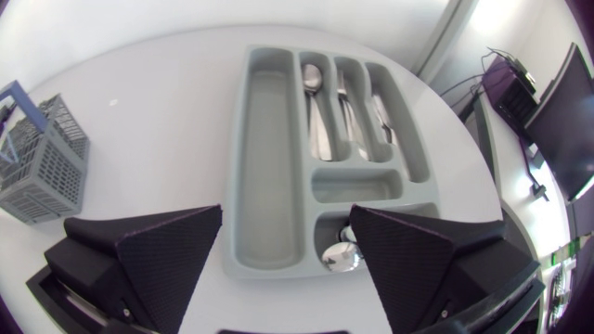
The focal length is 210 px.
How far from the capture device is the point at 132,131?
0.278 meters

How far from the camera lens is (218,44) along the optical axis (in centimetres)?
43.5

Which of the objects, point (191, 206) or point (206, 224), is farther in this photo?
point (191, 206)

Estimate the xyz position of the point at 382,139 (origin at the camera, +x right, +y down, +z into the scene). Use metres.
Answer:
(0.146, -0.026, 0.304)

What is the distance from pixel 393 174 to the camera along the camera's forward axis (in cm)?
25.5

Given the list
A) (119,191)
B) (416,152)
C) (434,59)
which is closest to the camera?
(119,191)

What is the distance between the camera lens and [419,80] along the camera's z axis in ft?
1.599

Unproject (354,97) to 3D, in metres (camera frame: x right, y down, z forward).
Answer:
(0.122, -0.109, 0.372)

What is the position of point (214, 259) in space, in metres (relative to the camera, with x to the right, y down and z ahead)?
(-0.083, 0.116, 0.207)

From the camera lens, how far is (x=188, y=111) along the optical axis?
1.025 feet

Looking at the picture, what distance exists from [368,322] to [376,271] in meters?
0.197

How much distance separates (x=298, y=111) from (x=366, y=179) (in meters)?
0.125

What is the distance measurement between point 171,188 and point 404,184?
30.3 centimetres

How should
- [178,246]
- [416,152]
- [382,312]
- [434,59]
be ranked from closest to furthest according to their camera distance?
[178,246] < [382,312] < [416,152] < [434,59]

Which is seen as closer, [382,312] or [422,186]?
[382,312]

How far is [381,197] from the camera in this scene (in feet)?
0.865

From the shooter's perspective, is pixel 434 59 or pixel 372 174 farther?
pixel 434 59

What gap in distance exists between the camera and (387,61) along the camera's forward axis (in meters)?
0.507

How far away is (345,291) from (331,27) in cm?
68.6

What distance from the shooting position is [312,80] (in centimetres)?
35.8

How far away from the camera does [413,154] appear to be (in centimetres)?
29.6

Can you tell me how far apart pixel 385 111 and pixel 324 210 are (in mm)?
256

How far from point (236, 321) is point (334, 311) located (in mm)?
111
